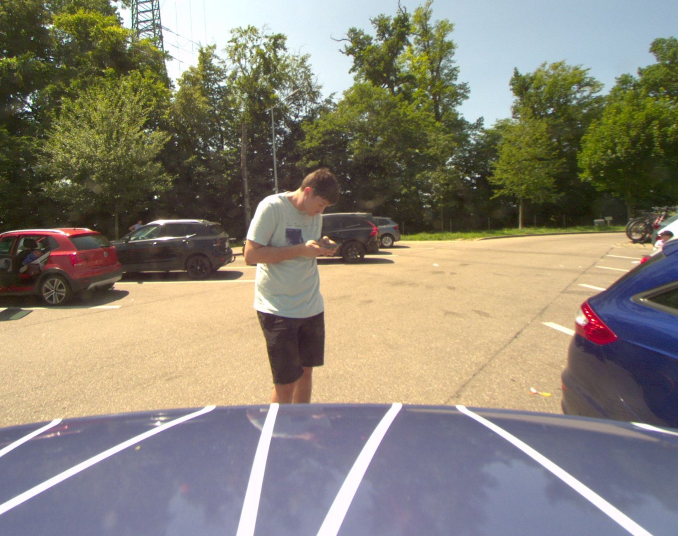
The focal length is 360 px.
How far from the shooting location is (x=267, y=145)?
26968 mm

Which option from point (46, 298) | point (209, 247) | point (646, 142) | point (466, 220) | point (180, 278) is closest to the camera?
point (46, 298)

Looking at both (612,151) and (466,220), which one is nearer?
(612,151)

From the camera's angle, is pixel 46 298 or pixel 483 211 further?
pixel 483 211

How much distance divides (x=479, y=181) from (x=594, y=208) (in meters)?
13.9

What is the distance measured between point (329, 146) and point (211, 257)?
20.0 meters

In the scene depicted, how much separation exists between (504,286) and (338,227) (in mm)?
7868

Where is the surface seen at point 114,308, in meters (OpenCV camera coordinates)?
(-4.44, 0.82, 6.64)

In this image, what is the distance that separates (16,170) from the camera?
1747cm

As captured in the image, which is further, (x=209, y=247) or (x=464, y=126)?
(x=464, y=126)

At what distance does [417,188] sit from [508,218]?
40.7 ft

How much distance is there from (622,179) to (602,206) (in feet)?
42.0

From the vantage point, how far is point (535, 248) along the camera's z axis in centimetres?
1779

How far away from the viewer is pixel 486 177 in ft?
117

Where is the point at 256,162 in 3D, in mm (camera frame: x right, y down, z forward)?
(-6307, -7941, 26111)

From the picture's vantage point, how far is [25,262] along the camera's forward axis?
244 inches

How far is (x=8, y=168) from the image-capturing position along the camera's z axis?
16232 mm

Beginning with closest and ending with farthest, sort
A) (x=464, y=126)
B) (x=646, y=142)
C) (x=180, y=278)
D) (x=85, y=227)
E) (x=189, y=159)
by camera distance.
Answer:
1. (x=180, y=278)
2. (x=85, y=227)
3. (x=189, y=159)
4. (x=646, y=142)
5. (x=464, y=126)

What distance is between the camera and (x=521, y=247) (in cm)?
1863

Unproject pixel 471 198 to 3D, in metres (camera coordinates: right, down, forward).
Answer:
(12.47, -6.93, 37.66)

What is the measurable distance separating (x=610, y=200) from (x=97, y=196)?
49.0 metres

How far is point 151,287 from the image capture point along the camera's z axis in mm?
8728

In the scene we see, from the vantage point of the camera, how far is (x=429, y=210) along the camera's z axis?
111 ft
